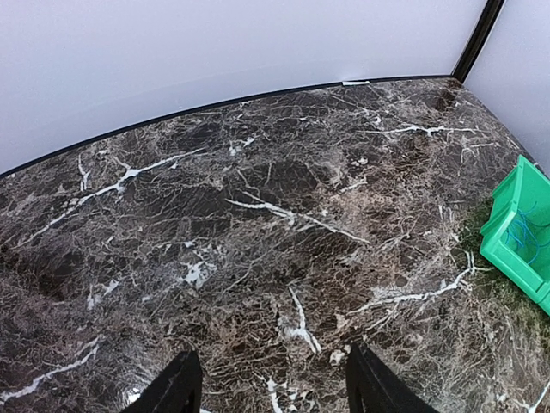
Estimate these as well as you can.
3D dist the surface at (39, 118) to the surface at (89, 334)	314 mm
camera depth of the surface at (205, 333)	254 mm
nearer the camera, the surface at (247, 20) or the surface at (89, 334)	The surface at (89, 334)
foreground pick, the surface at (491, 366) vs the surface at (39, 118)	The surface at (491, 366)
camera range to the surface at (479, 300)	285 mm
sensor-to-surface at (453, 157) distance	417 mm
